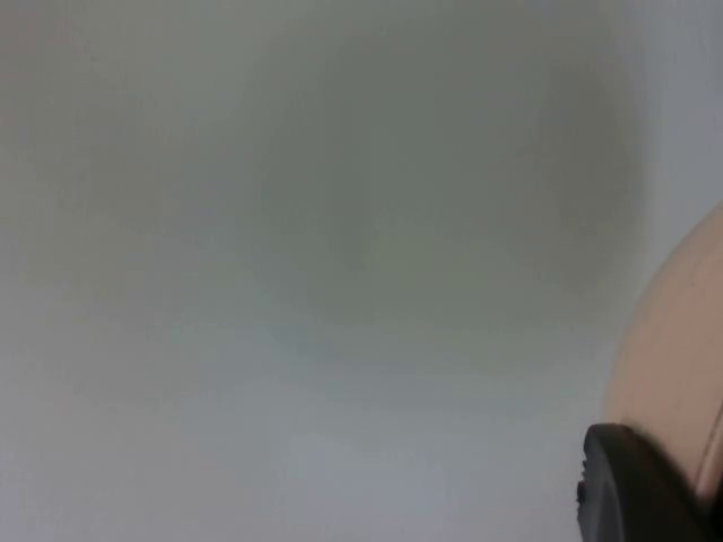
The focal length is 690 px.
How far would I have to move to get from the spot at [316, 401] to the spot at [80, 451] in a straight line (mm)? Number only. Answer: 73
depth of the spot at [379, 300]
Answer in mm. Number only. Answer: 233
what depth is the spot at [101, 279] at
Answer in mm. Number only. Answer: 206
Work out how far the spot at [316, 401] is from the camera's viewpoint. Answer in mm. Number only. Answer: 231
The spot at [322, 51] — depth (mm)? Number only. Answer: 218
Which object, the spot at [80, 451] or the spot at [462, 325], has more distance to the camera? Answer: spot at [462, 325]
